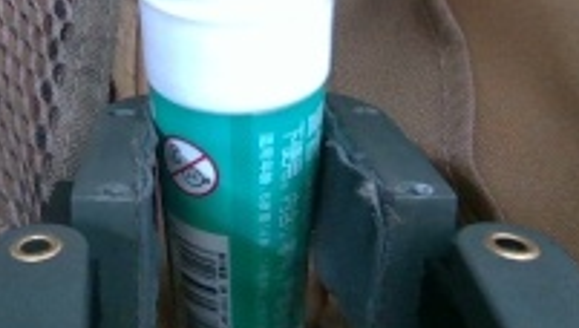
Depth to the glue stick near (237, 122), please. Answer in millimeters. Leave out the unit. 82
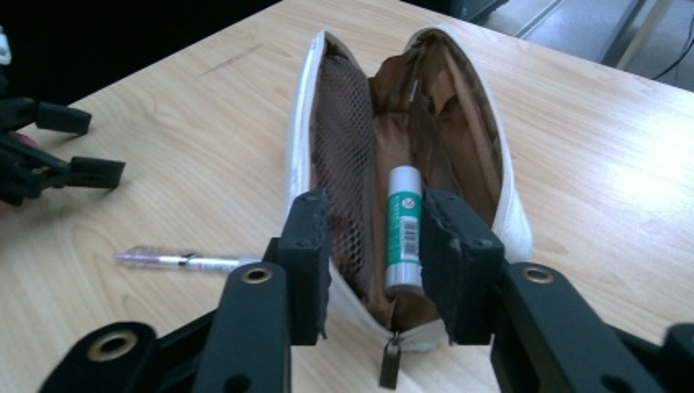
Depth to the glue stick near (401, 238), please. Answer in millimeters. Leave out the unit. 228
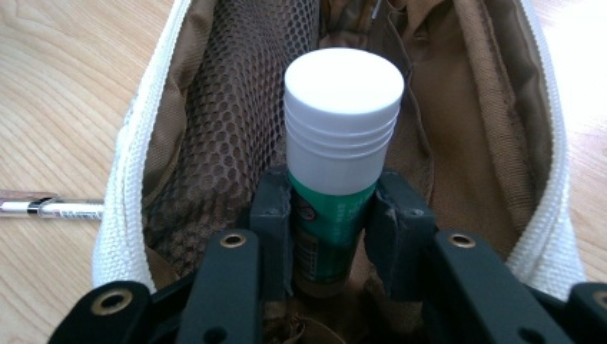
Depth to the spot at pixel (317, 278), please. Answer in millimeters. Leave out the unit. 113
